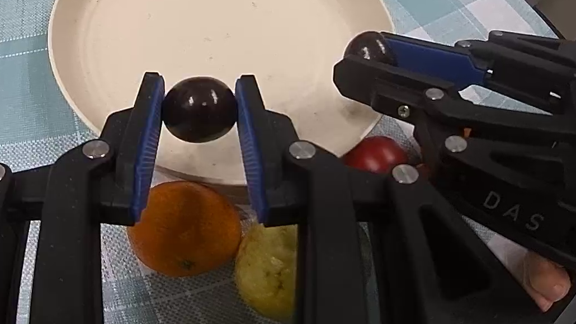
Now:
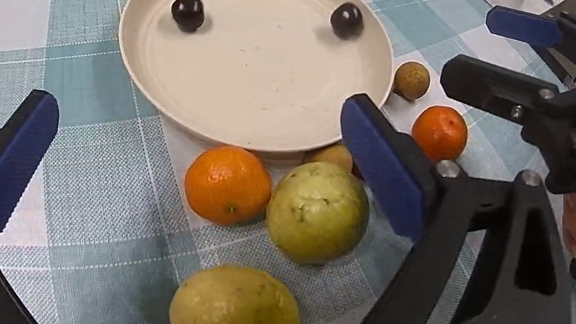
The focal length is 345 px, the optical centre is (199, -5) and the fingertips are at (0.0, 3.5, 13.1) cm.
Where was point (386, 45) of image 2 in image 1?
[386, 22]
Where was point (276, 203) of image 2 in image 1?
[247, 260]
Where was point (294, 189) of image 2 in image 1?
[269, 249]
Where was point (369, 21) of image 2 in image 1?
out of view
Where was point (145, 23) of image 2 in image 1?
[85, 10]
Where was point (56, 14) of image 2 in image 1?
out of view
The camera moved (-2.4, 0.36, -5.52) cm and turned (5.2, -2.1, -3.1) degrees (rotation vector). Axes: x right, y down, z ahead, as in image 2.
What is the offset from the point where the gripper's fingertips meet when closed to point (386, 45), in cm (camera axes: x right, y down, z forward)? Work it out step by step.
In image 1: (386, 22)
Lens distortion: too large to triangulate
Depth by eye ≈ 25.5 cm
Right of the camera ≈ 15.6 cm
Down from the camera ≈ 4.2 cm
Offset = (right, down, depth) − fingertips = (15.6, 4.2, 25.5) − (0.0, 3.5, 13.1) = (15.6, 0.7, 12.4) cm
Between the fingers? no
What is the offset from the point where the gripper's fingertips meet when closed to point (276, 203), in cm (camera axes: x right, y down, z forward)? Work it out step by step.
In image 1: (247, 260)
Lens distortion: too large to triangulate
Depth by eye ≈ 14.3 cm
Right of the camera ≈ 3.8 cm
Down from the camera ≈ 10.1 cm
Offset = (right, down, depth) − fingertips = (3.8, 10.1, 14.3) − (0.0, 3.5, 13.1) = (3.8, 6.6, 1.2) cm
Between the fingers? no
